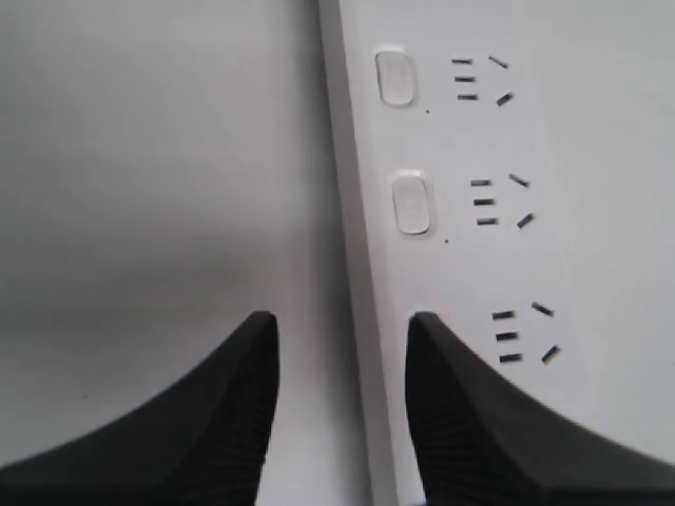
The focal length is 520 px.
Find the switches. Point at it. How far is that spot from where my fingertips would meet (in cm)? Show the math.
Where the fingertips would meet: at (343, 377), depth: about 12.0 cm
Switches: at (410, 203), depth: about 16.0 cm
Forward = object depth - fingertip depth = 16.0 - 12.0 = 4.0 cm
Right of the fingertips: about 2.1 cm
Down from the fingertips: about -4.2 cm
Total distance = sqrt(forward^2 + right^2 + down^2) = sqrt(4.0^2 + 2.1^2 + (-4.2)^2) = 6.2 cm
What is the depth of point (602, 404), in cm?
19.8
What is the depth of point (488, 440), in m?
0.066
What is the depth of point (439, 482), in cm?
9.2
